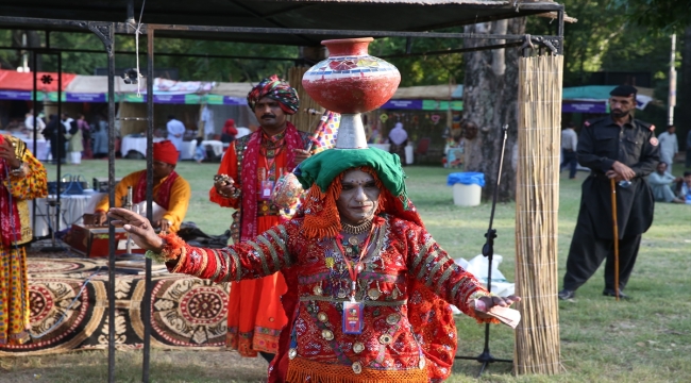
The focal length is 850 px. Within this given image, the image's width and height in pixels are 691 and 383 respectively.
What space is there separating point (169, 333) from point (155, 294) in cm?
33

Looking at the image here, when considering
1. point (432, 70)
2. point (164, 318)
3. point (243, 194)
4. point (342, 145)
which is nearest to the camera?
point (342, 145)

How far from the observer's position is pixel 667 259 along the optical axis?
11.0m

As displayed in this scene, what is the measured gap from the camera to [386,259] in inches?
140

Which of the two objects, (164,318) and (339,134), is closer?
(339,134)

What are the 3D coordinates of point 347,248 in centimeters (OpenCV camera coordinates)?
(1, 24, 356)

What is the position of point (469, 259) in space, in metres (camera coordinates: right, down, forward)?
(1.52, 0.83, 10.50)

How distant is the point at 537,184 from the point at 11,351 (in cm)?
411

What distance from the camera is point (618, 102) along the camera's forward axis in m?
8.34

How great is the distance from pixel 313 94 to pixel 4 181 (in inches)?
119

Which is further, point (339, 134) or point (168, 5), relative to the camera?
point (168, 5)

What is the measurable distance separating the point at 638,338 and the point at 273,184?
347cm

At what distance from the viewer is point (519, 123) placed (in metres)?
5.89

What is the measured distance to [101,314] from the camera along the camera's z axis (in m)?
6.68

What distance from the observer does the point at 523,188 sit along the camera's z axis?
587cm

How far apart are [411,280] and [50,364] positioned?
3803mm

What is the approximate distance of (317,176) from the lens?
3.54m

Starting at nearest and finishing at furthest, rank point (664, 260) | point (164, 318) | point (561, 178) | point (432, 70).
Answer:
point (164, 318), point (664, 260), point (561, 178), point (432, 70)

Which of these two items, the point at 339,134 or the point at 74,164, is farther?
the point at 74,164

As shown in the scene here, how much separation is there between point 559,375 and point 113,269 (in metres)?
3.12

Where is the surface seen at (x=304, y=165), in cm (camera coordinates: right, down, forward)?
(-17, -11, 361)

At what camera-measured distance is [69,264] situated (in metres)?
7.49

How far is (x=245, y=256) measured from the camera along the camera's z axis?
3559mm
